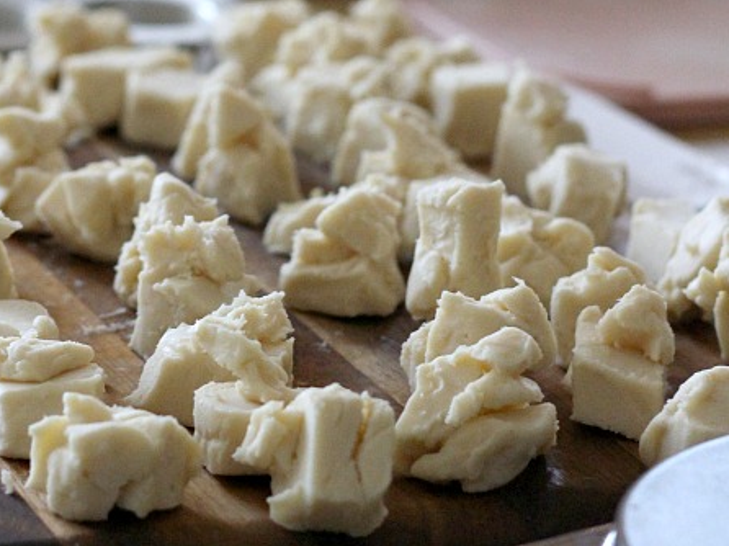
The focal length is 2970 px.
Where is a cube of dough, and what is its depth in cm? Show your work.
Position in the image: (110, 460)
Opposite edges: (31, 456), (200, 465)
Apparent span = √((200 − 31)² + (465 − 456)²) = 169 px
True span ≈ 3.5 cm
Distance from the camera = focal length × true span ÷ apparent span = 2970 × 3.5 ÷ 169 = 61.5 cm
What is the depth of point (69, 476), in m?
0.614
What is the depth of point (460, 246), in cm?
70.2
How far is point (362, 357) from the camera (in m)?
0.705
